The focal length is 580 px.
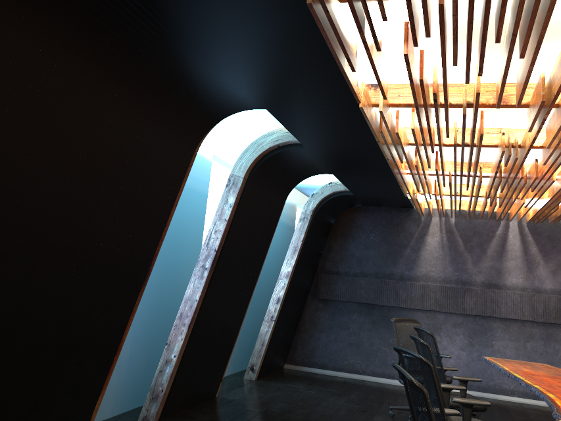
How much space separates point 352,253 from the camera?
11045 millimetres

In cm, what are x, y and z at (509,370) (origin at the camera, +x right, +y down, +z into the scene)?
(265, 182, 706)

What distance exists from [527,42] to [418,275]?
810 cm

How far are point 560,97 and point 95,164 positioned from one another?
3508mm

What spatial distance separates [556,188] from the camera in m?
7.08

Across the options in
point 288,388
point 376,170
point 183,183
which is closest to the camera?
point 183,183

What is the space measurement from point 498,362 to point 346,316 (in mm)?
3515

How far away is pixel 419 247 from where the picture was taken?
10717 mm

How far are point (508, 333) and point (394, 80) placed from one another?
20.7ft

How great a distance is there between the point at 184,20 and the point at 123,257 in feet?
7.07

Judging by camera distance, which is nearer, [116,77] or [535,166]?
[116,77]

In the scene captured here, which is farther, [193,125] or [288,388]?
[288,388]

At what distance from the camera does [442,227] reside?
10646 millimetres

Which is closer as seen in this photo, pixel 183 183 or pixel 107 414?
pixel 183 183

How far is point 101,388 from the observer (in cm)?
511

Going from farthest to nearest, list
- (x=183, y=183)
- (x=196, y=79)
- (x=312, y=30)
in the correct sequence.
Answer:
(x=183, y=183) → (x=196, y=79) → (x=312, y=30)

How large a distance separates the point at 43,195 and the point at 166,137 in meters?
1.30

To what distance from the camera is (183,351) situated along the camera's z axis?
6535 mm

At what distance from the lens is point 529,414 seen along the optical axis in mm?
9065

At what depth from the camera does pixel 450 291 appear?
10.5m

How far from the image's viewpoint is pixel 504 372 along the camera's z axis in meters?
6.90

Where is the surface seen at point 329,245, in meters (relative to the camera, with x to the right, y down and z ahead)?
(0.94, 0.65, 11.18)

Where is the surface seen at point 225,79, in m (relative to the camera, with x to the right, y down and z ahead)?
(-0.42, -1.00, 4.35)
